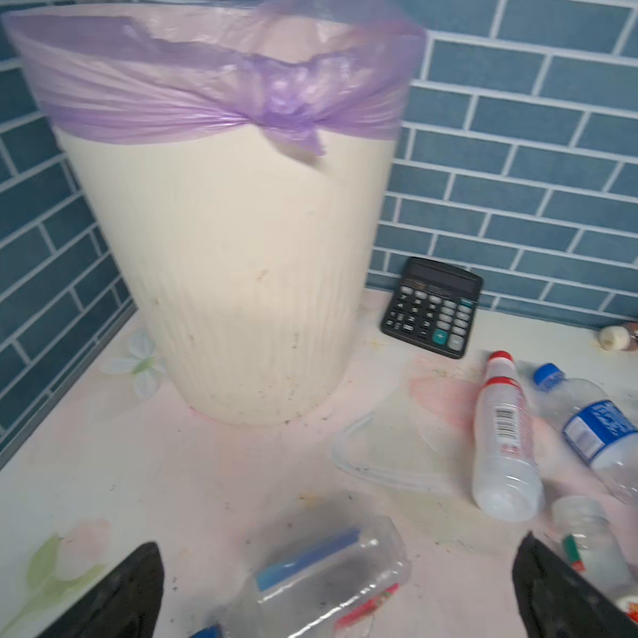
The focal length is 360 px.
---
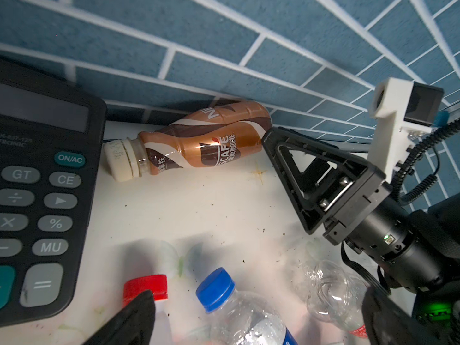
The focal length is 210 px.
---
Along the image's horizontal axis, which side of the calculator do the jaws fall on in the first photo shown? left
